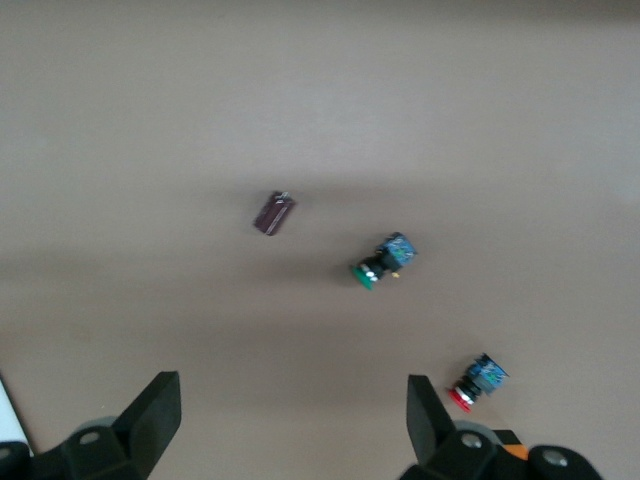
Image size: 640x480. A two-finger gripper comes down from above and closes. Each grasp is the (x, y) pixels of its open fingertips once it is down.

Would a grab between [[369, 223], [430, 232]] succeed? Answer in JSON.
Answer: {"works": false, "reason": "slips"}

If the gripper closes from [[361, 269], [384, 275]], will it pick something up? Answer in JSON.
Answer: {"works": false, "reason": "finger_hits_object"}

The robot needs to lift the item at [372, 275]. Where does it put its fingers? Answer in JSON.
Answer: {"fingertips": [[369, 244], [398, 276]]}

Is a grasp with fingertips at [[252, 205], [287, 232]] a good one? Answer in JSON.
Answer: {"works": true}

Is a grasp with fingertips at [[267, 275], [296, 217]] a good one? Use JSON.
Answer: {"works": false, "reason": "misses"}

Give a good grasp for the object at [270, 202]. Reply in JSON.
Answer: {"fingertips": [[258, 201], [292, 224]]}

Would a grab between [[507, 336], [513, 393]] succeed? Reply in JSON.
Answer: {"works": false, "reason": "misses"}

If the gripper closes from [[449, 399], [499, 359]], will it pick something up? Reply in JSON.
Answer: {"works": true}

